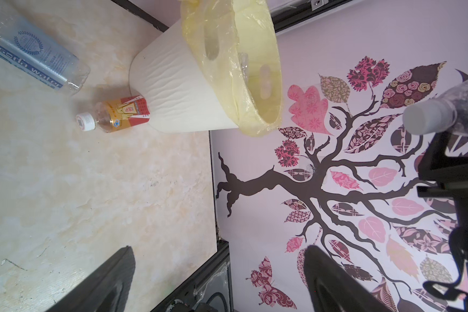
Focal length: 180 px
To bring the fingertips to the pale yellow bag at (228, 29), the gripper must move 0.7 inches right, 4.7 inches up and 9.3 inches forward.
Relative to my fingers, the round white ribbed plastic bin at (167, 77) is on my left.
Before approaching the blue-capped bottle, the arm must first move 10.2 inches left and 4.0 inches up.
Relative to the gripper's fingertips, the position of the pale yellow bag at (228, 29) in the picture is higher.
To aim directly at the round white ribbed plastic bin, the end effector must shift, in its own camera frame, up.
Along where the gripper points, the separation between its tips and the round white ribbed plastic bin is 12.5 inches.
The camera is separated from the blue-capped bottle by 10.3 inches.
